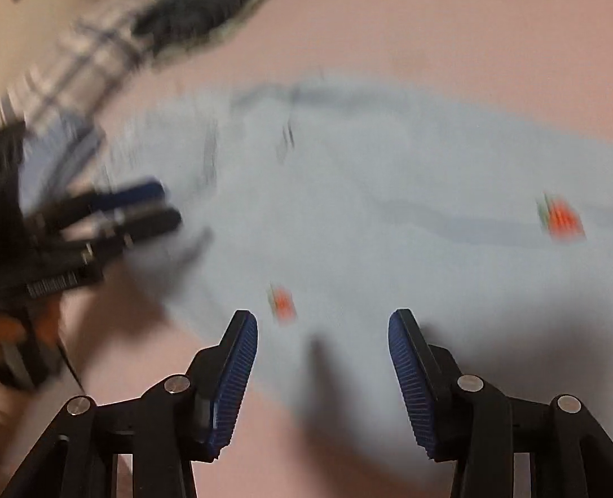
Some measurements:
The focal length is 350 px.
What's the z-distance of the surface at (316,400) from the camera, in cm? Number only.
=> 15.4
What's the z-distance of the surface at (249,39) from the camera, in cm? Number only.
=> 40.4
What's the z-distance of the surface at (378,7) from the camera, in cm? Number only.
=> 29.8
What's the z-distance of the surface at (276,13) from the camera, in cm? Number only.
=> 41.8
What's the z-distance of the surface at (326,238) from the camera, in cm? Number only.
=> 19.2
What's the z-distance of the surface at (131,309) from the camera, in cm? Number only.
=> 24.9
